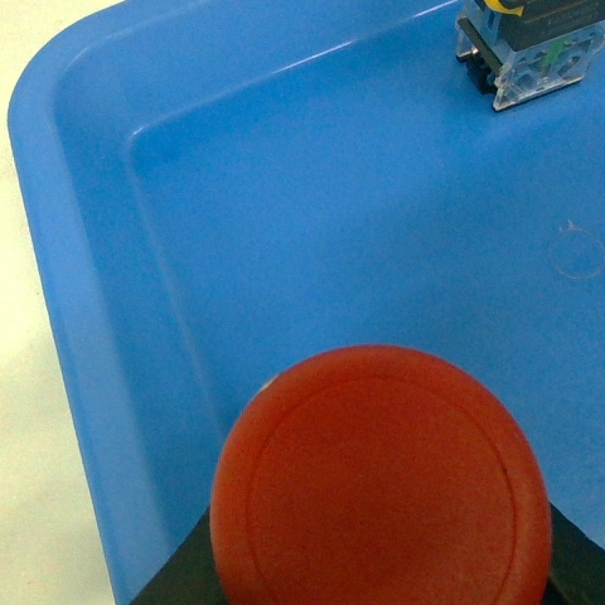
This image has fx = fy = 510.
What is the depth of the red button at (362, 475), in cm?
6.6
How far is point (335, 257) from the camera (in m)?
0.150
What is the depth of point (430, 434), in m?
0.065
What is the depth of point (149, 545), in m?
0.101
